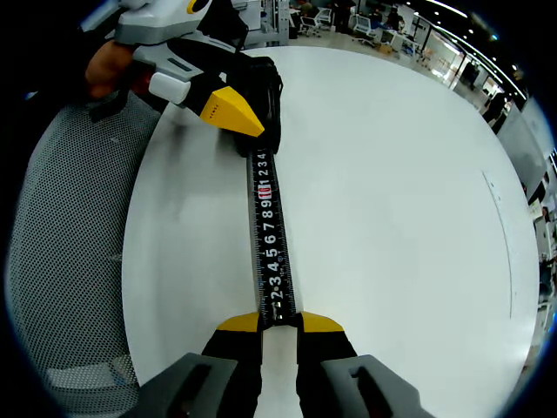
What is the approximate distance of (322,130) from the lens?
0.605 ft

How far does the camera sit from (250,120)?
12.6cm

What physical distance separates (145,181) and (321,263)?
206 mm

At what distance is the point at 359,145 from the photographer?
0.18m

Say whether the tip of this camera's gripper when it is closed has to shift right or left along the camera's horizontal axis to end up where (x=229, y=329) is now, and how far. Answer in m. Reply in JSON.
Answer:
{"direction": "left", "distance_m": 0.030}

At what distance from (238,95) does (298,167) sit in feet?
0.28

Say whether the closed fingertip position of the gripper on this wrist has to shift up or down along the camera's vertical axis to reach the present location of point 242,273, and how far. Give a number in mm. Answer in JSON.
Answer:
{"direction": "up", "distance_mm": 22}

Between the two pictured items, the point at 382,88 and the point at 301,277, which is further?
the point at 382,88

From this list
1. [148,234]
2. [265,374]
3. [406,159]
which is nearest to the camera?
[265,374]

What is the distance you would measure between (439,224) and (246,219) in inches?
7.96

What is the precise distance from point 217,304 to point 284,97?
248mm

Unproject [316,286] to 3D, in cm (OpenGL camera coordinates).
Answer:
(2.7, -4.9, -13.3)

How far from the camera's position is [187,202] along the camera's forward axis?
15.7 centimetres

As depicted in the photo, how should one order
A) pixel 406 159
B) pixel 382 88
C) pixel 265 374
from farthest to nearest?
pixel 382 88, pixel 406 159, pixel 265 374

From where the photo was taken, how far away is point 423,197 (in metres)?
0.16

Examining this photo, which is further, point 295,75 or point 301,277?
point 295,75

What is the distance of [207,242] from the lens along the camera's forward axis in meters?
0.14

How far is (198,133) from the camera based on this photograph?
18.8 centimetres

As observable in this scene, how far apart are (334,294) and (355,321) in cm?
3.0

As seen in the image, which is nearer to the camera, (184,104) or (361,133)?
(184,104)

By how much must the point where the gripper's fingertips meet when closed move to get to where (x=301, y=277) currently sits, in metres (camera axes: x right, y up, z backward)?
(0.012, 0.019, -0.010)

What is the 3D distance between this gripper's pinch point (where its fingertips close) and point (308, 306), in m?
0.02

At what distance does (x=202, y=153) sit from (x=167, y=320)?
16.9cm

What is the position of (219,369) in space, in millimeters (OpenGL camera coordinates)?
(-22, -53, -47)

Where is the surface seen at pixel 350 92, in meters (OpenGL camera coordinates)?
(0.106, 0.195, -0.215)

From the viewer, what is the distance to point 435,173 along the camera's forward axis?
0.17m

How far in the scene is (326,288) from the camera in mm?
132
